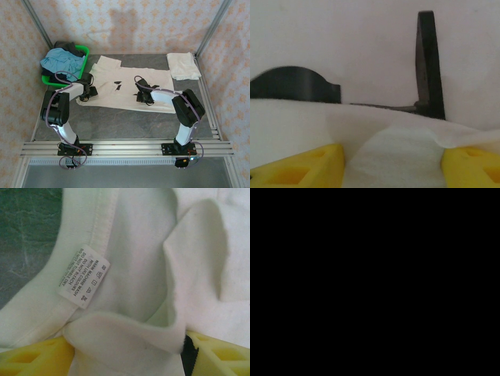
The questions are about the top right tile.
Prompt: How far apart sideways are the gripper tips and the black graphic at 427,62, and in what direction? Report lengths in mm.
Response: 13 millimeters to the right.

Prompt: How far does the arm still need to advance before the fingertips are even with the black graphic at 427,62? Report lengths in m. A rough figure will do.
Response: 0.01 meters.

